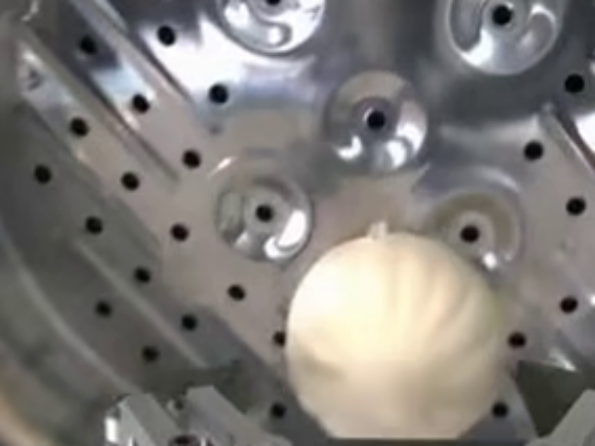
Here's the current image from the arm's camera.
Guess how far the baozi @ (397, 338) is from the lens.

Roughly 21.3 centimetres

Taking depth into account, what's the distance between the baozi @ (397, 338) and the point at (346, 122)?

Roughly 7.3 centimetres

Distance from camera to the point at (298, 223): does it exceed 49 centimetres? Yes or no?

No

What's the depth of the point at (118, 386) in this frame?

Roughly 27.3 centimetres

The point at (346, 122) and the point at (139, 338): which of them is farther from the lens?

The point at (139, 338)

